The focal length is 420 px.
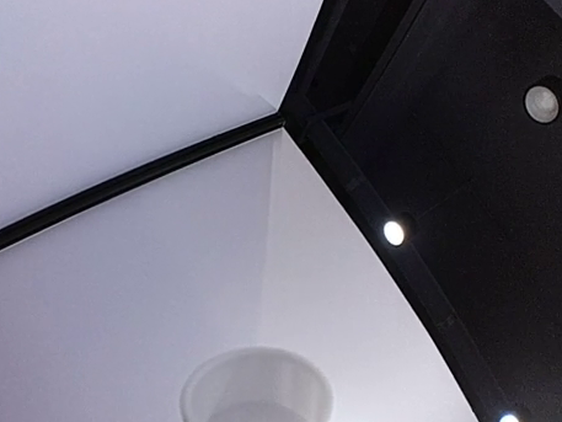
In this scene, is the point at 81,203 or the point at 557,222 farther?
the point at 557,222

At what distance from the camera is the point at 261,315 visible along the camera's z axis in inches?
31.89

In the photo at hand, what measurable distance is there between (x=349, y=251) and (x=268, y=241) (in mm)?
179

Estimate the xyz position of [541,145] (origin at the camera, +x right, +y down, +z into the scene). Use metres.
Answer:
(1.528, -0.375, 2.133)

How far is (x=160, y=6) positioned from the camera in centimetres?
53.3

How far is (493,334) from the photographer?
2.775 m

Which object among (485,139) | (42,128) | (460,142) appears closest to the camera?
(42,128)

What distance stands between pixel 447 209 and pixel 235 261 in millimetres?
2379

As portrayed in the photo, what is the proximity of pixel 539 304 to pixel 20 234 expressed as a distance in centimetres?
288.2

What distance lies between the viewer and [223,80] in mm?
786

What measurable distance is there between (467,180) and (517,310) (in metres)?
0.974

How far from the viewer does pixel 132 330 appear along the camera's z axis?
0.740 m

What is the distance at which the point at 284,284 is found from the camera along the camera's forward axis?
0.849m

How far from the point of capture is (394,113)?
9.667 ft

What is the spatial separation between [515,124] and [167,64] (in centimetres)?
225.2

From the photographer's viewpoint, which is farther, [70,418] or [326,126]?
[326,126]

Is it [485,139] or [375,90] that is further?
[375,90]

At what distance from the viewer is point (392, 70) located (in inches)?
101.11

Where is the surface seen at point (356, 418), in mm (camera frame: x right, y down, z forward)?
(152, 406, 754)

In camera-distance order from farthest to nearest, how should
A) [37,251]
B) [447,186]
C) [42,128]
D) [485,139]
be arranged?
[447,186], [485,139], [37,251], [42,128]

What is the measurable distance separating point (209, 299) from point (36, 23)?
0.577 meters

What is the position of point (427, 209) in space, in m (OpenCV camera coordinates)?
(1.081, -0.009, 2.999)

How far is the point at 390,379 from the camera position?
2.631 ft
